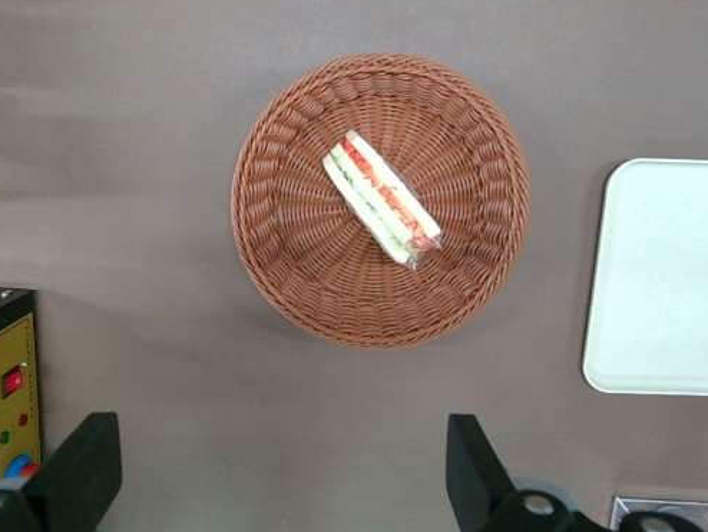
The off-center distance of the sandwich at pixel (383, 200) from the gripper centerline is 63 mm right.
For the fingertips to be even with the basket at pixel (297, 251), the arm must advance 443 mm.
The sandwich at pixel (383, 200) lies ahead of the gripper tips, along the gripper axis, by 353 mm.
